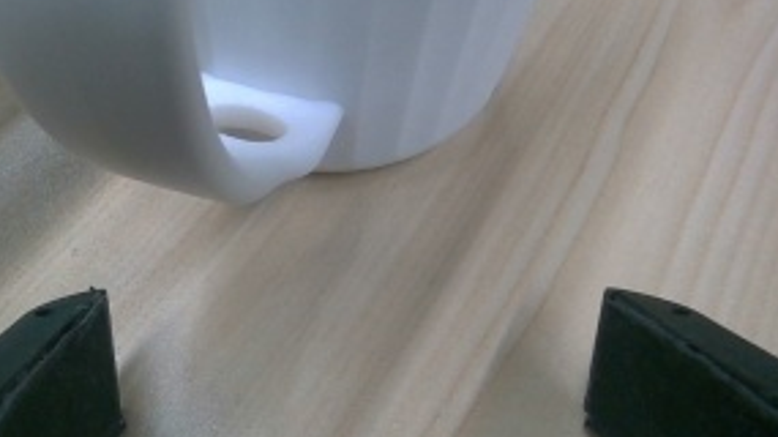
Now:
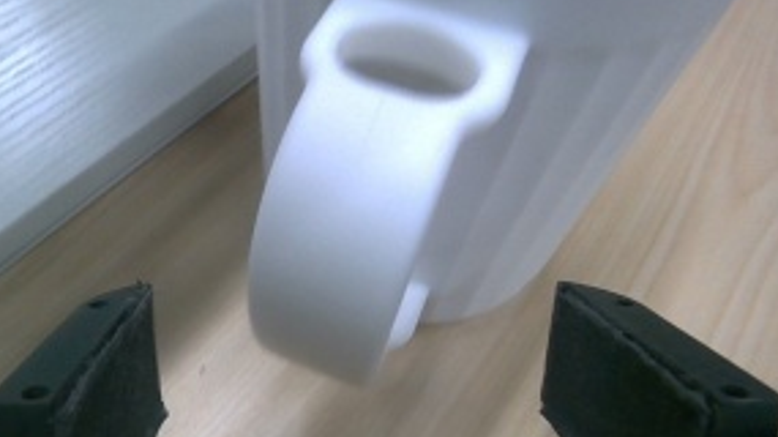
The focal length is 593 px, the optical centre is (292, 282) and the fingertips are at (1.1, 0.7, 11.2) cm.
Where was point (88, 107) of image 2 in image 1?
out of view
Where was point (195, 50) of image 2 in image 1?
out of view
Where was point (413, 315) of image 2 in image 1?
[314, 142]
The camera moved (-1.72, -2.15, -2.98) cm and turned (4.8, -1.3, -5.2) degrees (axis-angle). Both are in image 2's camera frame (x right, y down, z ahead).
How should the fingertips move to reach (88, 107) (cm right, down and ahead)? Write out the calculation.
Same point in image 1: out of view, so can't triangulate
Depth by eye ≈ 17.4 cm
Right of the camera = (x − centre x) × depth ÷ focal length = (88 − 292) × 17.4 ÷ 593 = -6.0 cm
Down from the camera = (y − centre y) × depth ÷ focal length = (107 − 282) × 17.4 ÷ 593 = -5.1 cm
Offset = (right, down, depth) − fingertips = (-6.0, -5.1, 17.4) − (1.1, 0.7, 11.2) = (-7.1, -5.8, 6.2) cm
Is that point where the fingertips would close? no
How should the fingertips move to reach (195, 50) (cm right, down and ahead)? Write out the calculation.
Same point in image 1: out of view, so can't triangulate
Depth by eye ≈ 19.0 cm
Right of the camera = (x − centre x) × depth ÷ focal length = (195 − 292) × 19.0 ÷ 593 = -3.1 cm
Down from the camera = (y − centre y) × depth ÷ focal length = (50 − 282) × 19.0 ÷ 593 = -7.4 cm
Offset = (right, down, depth) − fingertips = (-3.1, -7.4, 19.0) − (1.1, 0.7, 11.2) = (-4.2, -8.1, 7.8) cm
Is that point where the fingertips would close? no
